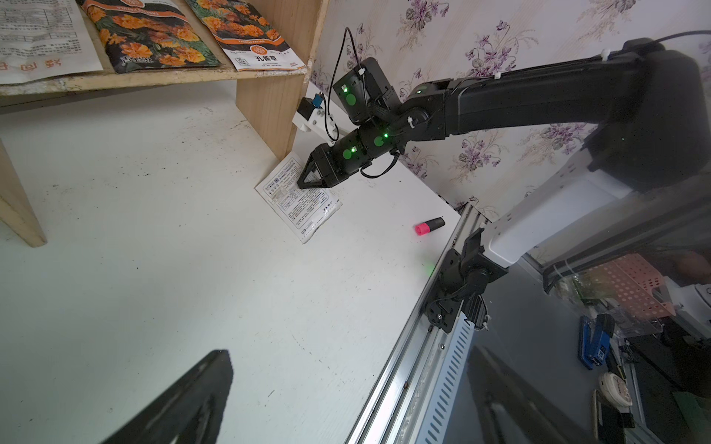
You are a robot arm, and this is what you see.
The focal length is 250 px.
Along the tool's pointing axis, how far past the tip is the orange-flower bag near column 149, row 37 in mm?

279 mm

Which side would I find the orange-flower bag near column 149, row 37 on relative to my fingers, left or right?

left

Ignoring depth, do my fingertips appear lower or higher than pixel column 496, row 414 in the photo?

higher

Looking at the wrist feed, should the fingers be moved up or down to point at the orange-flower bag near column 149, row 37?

up

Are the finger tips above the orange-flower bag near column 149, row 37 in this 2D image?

no

